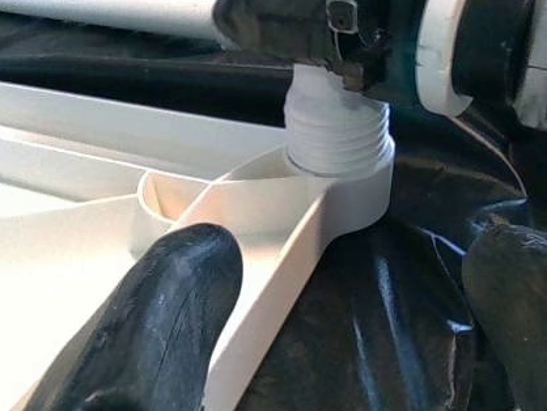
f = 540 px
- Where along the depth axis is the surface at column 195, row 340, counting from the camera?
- 3.1 in.
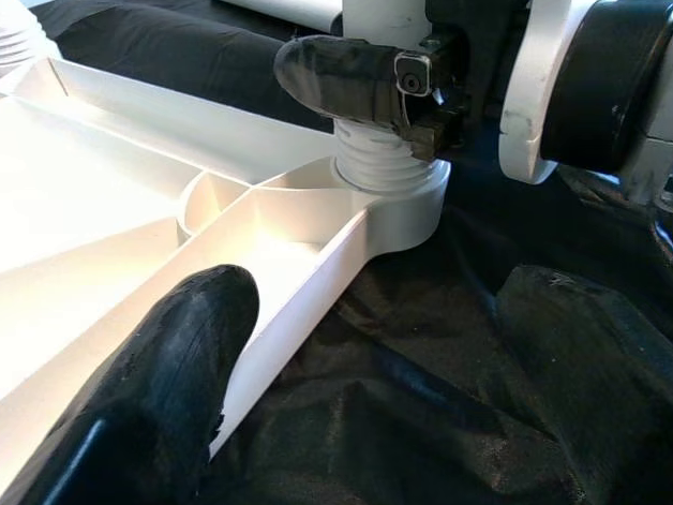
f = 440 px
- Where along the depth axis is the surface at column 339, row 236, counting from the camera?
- 6.4 in.
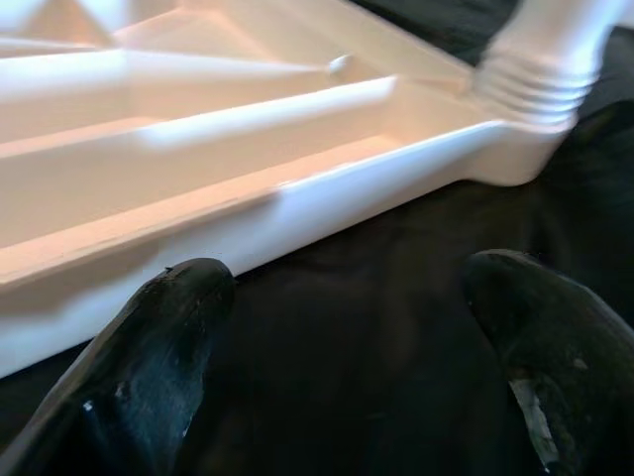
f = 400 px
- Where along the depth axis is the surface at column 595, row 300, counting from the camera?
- 2.7 in.
